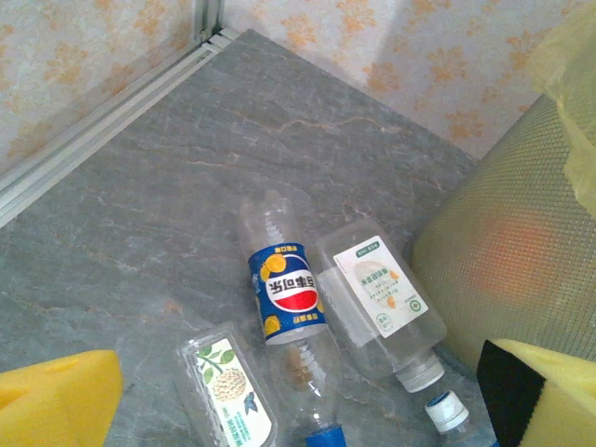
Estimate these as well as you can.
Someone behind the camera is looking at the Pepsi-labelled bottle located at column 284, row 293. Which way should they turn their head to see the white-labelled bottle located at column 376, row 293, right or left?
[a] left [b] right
b
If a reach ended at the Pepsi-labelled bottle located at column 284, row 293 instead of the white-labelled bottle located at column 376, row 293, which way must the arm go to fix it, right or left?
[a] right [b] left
a
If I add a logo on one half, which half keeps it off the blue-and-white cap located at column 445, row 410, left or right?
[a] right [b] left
b
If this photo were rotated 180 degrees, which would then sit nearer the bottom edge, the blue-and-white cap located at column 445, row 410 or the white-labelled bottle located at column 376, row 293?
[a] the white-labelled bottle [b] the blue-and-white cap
a
